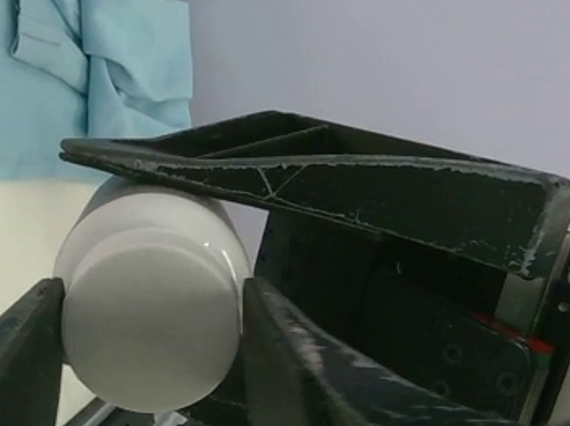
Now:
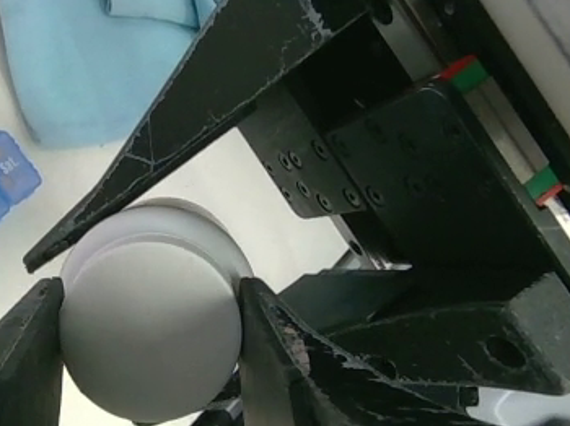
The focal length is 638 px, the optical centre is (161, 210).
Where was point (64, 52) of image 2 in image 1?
out of view
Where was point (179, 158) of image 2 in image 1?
moved
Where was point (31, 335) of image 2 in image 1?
on the gripper
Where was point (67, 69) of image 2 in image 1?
out of view
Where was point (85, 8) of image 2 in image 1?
out of view
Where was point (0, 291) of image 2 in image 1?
out of view
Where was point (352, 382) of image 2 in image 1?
on the gripper
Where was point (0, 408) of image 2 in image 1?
on the gripper
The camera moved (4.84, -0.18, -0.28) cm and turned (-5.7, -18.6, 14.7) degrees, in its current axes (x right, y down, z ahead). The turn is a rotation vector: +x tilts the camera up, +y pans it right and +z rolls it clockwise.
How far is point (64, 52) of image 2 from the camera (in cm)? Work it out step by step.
Same point in image 1: out of view, so can't triangulate
Depth ≈ 41.4 cm
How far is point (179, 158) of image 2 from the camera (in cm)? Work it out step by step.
Same point in image 1: it moved, so can't triangulate
Depth ≈ 15.0 cm
